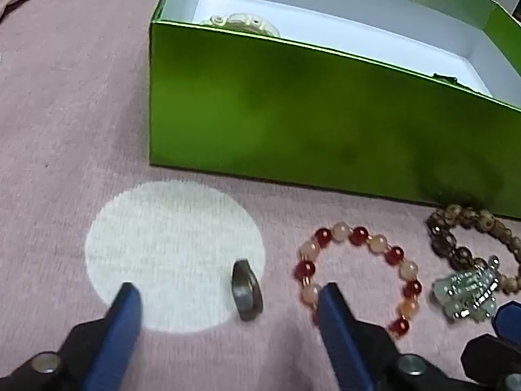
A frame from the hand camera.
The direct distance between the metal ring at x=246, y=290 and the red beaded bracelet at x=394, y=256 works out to 7.2 centimetres.
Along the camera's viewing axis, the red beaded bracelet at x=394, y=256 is 15.9 centimetres out.
